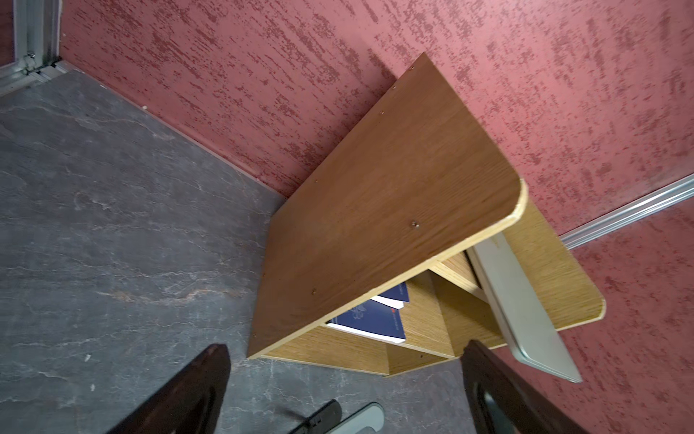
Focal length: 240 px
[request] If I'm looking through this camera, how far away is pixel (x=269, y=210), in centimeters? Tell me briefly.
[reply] Roughly 54.5 cm.
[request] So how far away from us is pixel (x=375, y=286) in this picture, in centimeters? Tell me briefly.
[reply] Maybe 22.6 cm.
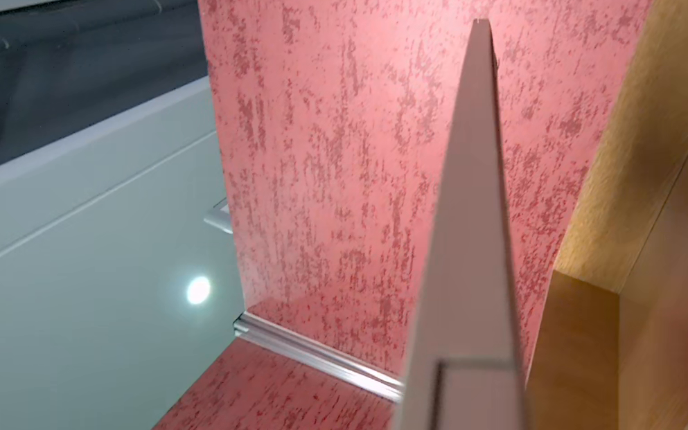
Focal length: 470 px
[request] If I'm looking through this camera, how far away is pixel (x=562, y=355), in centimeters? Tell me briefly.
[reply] Roughly 38.2 cm.
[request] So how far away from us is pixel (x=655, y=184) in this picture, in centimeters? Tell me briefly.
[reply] Maybe 39.0 cm.
